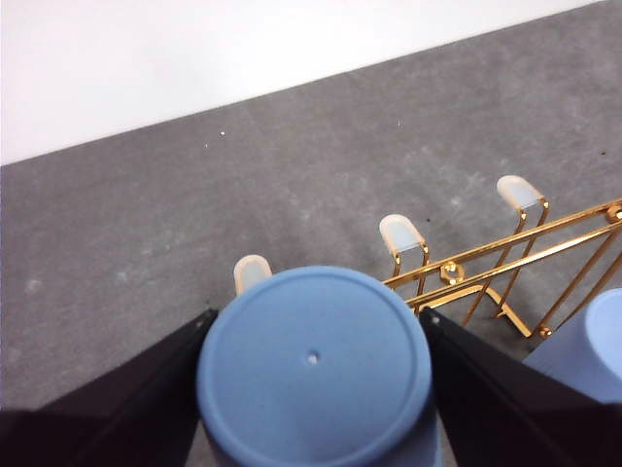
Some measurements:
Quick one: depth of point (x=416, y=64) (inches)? 25.7
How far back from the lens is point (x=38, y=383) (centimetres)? 36.5
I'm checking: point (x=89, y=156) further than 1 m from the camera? nope
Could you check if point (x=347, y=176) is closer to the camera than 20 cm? nope
